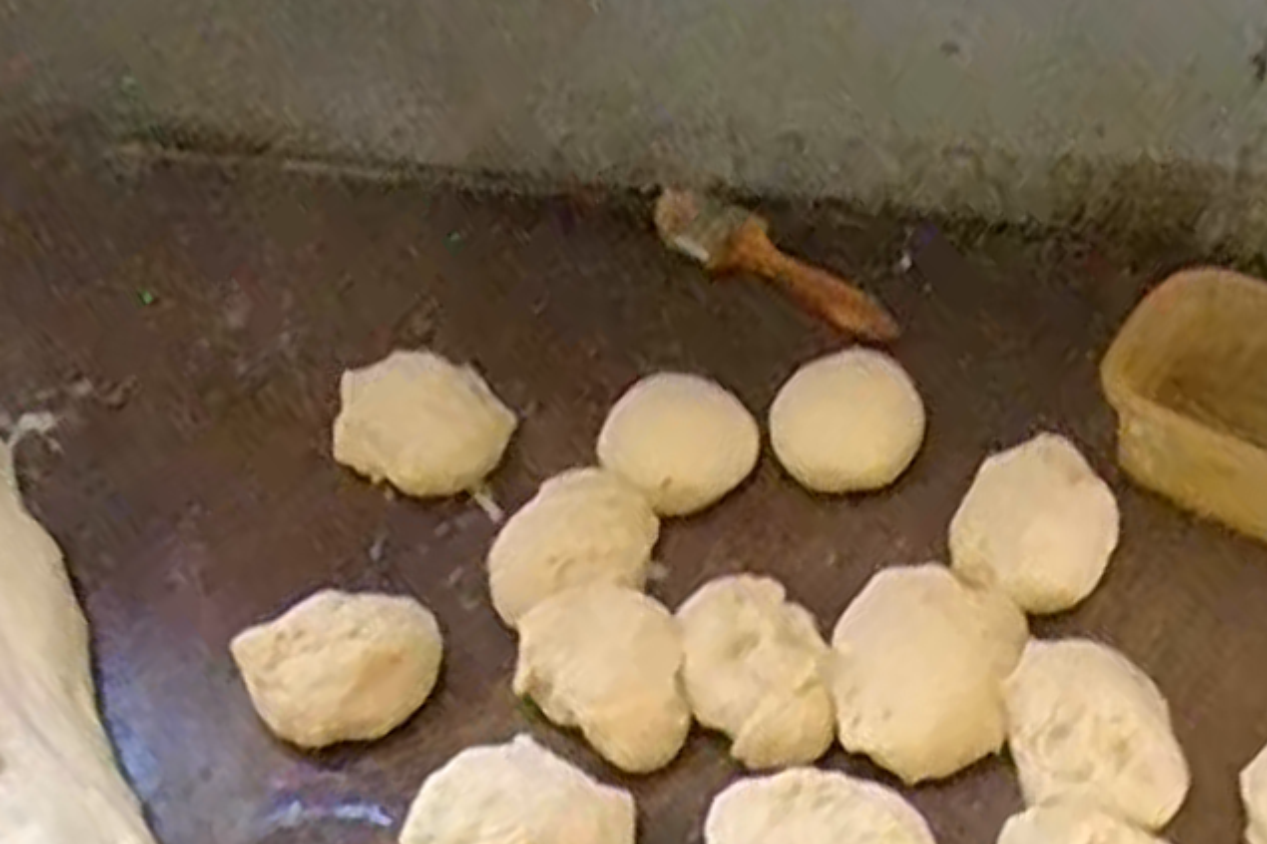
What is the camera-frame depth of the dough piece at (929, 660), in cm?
66.4
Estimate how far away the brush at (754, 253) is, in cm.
87.5
